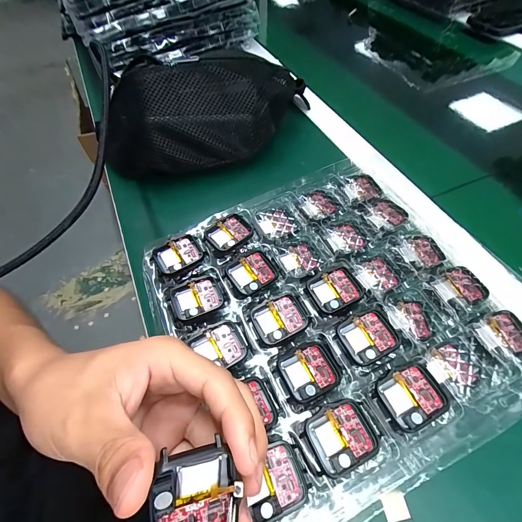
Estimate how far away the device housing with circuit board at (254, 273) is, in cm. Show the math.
Endpoints: (231, 284), (270, 261)
Physical size ≈ 4.2 cm
Size in the image = √((270 - 231)² + (284 - 261)²) = 45 px
Focal length ≈ 300 px
Depth = focal length × physical size / size in the image = 300 × 4.2 / 45 = 28.0 cm
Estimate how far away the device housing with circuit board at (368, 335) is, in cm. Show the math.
Endpoints: (348, 353), (392, 327)
Physical size ≈ 4.1 cm
Size in the image = √((392 - 348)² + (353 - 327)²) = 51 px
Depth = focal length × physical size / size in the image = 300 × 4.1 / 51 = 24.1 cm
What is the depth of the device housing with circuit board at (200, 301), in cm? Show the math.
Endpoints: (172, 308), (219, 289)
Physical size ≈ 4.6 cm
Size in the image = √((219 - 172)² + (308 - 289)²) = 51 px
Depth = focal length × physical size / size in the image = 300 × 4.6 / 51 = 27.1 cm
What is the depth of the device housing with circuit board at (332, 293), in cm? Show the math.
Endpoints: (315, 303), (356, 280)
Physical size ≈ 4.2 cm
Size in the image = √((356 - 315)² + (303 - 280)²) = 47 px
Depth = focal length × physical size / size in the image = 300 × 4.2 / 47 = 26.8 cm
